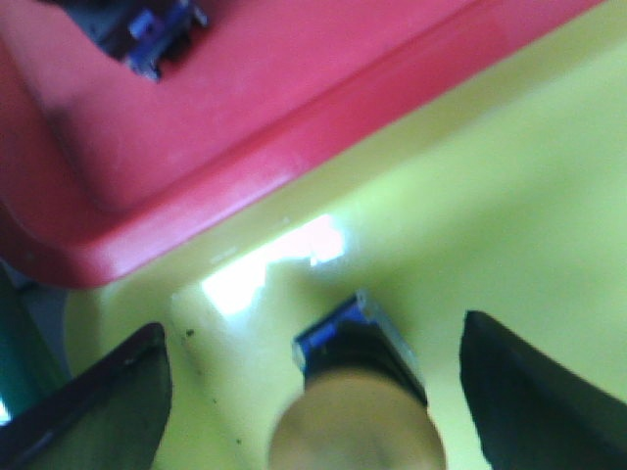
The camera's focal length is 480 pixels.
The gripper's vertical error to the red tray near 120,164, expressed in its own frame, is 27 millimeters up.
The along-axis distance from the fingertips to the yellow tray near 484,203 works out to 62 millimeters.
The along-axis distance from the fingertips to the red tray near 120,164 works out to 83 millimeters.
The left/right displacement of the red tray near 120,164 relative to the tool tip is 76 millimeters left.
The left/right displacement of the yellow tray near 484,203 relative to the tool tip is 57 millimeters right.
